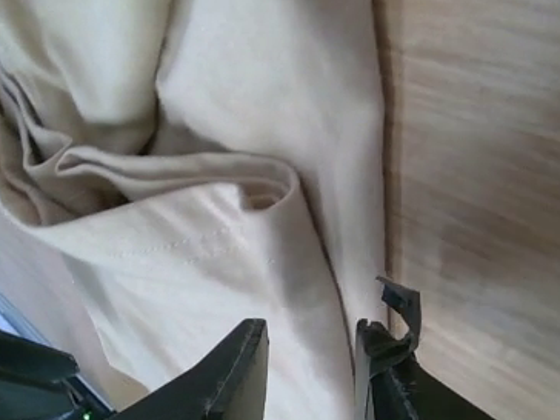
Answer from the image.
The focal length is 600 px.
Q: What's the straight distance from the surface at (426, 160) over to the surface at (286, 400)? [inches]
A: About 4.6 inches.
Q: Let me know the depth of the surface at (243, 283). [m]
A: About 0.177 metres.
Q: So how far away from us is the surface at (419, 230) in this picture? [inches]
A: About 5.5 inches.
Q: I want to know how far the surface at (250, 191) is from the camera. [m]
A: About 0.157 metres.
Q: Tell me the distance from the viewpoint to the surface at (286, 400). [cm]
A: About 21.1 centimetres.
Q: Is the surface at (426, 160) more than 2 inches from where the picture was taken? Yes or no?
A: Yes.
